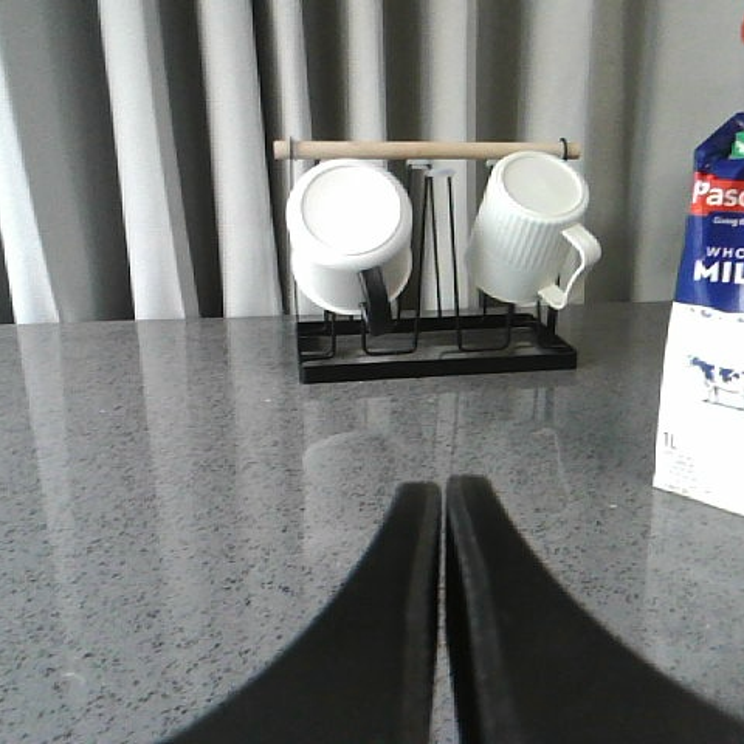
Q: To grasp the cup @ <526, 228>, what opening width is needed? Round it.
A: 0.10 m
